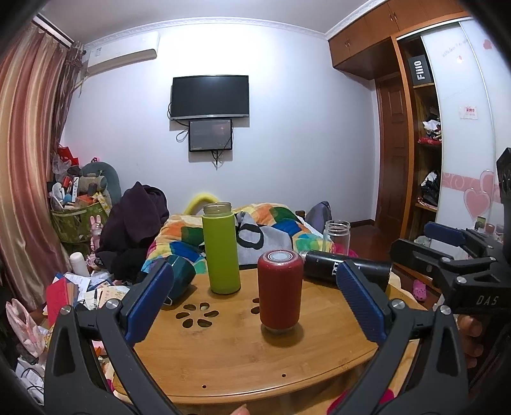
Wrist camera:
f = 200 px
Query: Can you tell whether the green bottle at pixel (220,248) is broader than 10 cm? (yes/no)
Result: No
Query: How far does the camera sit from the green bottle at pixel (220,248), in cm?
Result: Approx. 35.3 cm
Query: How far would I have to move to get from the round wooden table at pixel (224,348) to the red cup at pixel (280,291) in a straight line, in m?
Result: Approx. 0.124 m
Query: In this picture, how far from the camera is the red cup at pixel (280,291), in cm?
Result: Approx. 23.1 cm
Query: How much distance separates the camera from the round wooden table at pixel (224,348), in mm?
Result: Approx. 226 mm
